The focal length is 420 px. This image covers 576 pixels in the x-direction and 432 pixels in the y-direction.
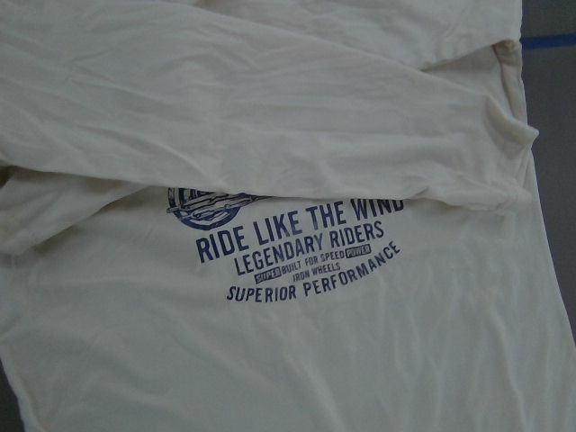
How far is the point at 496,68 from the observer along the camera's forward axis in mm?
334

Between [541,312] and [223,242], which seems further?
[541,312]

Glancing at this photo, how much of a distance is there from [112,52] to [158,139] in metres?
0.065

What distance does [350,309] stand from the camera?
0.986 ft

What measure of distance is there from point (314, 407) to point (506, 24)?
323 millimetres

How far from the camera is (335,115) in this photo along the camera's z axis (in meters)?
0.307

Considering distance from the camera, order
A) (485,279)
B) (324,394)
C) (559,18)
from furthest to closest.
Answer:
(559,18) > (485,279) > (324,394)

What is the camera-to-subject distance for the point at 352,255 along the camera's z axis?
11.84 inches

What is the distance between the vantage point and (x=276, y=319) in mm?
289

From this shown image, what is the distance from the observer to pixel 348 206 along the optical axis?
0.302 meters

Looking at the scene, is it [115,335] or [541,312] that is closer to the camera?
[115,335]

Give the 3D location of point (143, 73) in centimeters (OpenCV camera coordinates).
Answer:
(-9.8, -9.8, 28.2)

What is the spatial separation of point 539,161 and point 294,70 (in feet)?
0.695

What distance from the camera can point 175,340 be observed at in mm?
278

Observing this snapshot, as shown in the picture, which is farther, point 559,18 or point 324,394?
point 559,18

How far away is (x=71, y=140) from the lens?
0.893ft

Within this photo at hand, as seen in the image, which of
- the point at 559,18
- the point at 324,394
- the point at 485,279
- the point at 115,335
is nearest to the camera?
the point at 115,335

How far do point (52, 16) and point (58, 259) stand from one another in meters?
0.159

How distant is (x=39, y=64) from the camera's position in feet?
0.885

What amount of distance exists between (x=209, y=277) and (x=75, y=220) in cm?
9.4

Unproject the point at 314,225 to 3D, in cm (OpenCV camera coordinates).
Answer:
(1.8, 0.5, 29.7)

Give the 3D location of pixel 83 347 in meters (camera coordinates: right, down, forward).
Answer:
(-0.131, 0.082, 0.266)

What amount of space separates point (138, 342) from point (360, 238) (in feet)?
0.548
